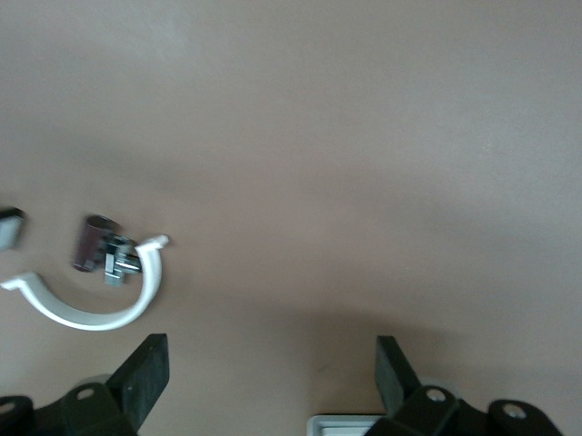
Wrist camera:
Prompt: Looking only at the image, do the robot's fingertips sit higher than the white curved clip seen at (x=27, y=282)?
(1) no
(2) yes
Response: (1) no

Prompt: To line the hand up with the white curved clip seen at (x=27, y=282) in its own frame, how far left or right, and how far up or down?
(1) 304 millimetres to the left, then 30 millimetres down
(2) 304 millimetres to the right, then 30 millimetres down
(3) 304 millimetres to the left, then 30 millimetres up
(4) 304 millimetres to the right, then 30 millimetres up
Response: (1) 304 millimetres to the left, then 30 millimetres down

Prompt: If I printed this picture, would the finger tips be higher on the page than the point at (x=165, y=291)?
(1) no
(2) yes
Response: (1) no

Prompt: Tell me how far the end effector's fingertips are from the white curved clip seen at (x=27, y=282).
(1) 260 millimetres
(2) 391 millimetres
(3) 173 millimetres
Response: (2) 391 millimetres

